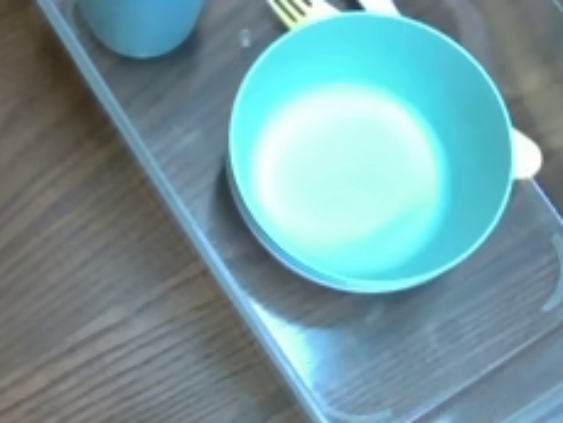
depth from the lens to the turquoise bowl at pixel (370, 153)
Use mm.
Approx. 377 millimeters
